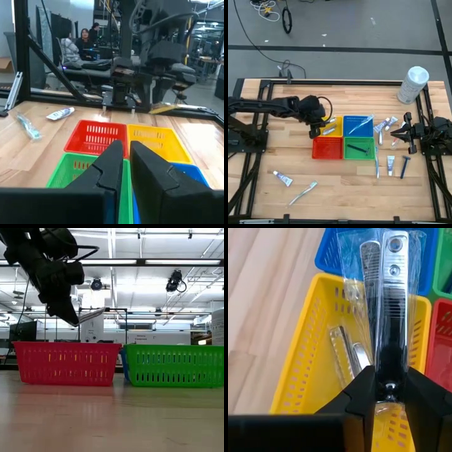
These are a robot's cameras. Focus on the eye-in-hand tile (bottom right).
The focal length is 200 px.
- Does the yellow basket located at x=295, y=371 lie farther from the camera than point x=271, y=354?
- no
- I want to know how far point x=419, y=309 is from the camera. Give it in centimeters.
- Looks like 18.8 centimeters.
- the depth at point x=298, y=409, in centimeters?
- The camera is 19.6 centimeters from point x=298, y=409.
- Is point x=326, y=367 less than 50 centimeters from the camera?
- yes
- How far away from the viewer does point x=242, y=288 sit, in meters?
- Approximately 0.247 meters.
